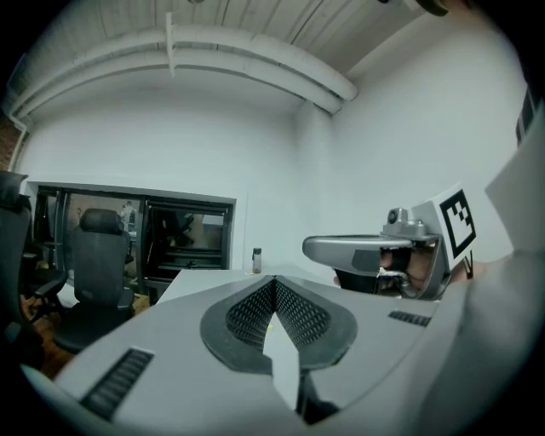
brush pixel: brush not visible
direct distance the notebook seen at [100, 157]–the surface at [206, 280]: not in frame
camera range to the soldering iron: not found
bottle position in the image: [256, 259]
